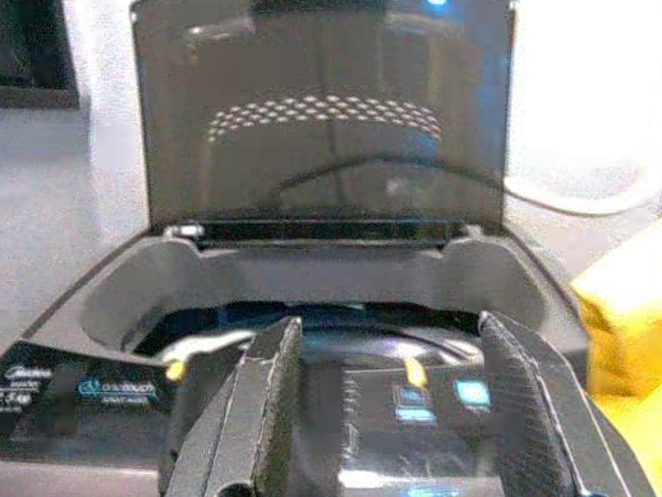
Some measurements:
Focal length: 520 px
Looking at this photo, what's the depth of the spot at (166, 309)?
618 millimetres.
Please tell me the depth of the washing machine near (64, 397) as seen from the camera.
333 millimetres.
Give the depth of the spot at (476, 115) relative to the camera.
611 millimetres.
